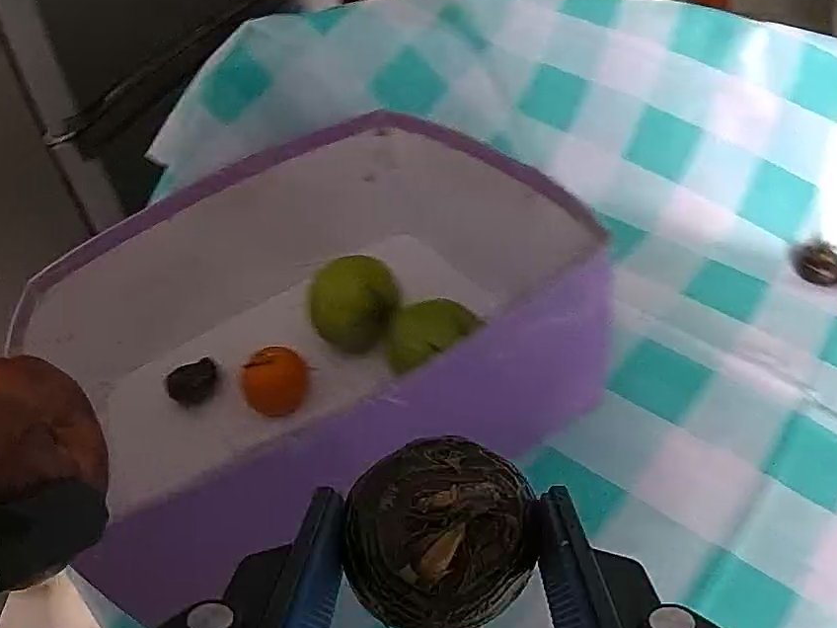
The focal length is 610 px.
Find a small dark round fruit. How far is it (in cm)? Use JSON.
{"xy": [439, 554], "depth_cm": 10.0}
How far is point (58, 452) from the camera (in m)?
0.127
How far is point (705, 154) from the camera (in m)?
0.452
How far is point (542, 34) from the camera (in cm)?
50.3
